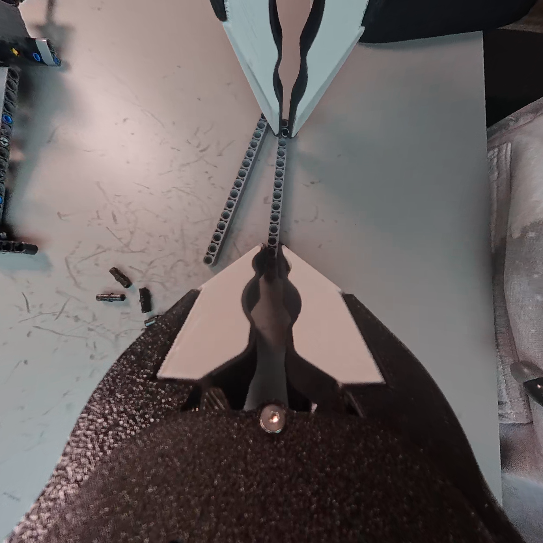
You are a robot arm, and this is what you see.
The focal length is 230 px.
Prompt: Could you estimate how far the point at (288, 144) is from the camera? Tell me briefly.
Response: Somewhere near 16.9 cm.

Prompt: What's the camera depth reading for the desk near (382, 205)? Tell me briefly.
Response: I'd estimate 16.0 cm.

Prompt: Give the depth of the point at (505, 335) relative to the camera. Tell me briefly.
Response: 14.2 cm from the camera.

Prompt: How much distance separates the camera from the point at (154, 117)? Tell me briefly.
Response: 17.4 cm, roughly.

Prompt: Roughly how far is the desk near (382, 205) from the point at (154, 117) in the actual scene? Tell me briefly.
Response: Straight line: 18.2 cm.

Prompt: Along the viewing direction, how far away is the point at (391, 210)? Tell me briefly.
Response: Its depth is about 16.0 cm.

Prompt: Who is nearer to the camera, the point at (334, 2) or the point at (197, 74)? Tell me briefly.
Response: the point at (334, 2)

